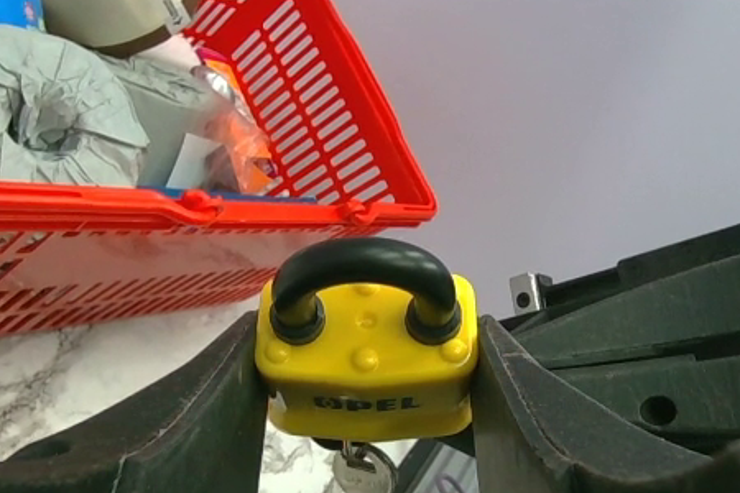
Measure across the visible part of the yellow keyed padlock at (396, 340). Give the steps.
Real size ~ 4.3 cm
Opposite edges: (257, 340), (477, 340)
Size in the image = 477 - 257 = 220 px
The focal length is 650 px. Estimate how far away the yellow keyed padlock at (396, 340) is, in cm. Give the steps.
Depth = focal length * real size / size in the image = 650 * 4.3 / 220 = 12.7 cm
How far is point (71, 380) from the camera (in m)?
0.497
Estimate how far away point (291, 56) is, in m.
0.667
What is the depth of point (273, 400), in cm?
12.9
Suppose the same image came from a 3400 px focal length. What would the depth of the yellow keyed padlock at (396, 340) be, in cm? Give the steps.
Depth = focal length * real size / size in the image = 3400 * 4.3 / 220 = 66.5 cm
